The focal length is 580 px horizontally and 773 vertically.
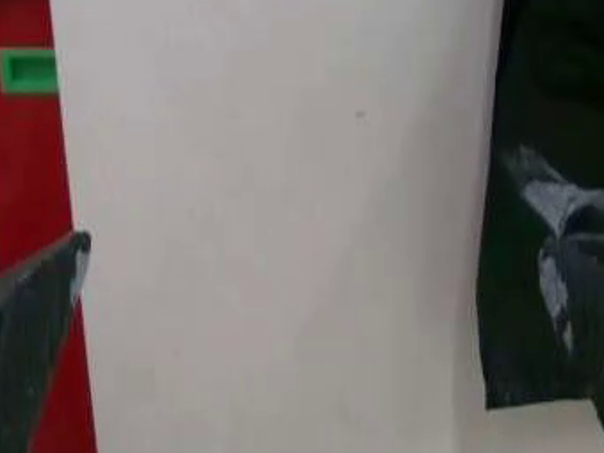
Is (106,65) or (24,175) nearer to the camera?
(106,65)

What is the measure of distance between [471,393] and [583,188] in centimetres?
19.3

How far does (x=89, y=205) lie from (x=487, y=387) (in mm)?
389

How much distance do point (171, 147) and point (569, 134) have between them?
33.7 centimetres

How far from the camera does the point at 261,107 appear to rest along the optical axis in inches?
20.43

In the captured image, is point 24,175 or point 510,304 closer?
point 510,304

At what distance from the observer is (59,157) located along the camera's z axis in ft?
2.206

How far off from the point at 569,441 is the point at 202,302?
38.8 cm

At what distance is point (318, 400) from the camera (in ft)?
1.943

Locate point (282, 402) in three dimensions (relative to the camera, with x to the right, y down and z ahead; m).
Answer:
(-0.020, 0.137, 0.594)

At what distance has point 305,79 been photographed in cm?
51.2

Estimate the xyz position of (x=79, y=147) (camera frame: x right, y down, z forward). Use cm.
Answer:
(-20.9, -5.6, 52.9)

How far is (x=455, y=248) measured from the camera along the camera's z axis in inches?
21.61

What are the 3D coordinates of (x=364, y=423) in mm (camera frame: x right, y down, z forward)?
(65, 154, 598)

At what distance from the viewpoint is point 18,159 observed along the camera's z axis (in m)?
0.678

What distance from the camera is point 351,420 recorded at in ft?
1.957

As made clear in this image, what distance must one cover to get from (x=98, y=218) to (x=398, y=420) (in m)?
0.338

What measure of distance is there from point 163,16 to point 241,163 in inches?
4.66

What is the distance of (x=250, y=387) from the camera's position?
59.1 centimetres

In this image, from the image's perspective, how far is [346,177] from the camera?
0.534m
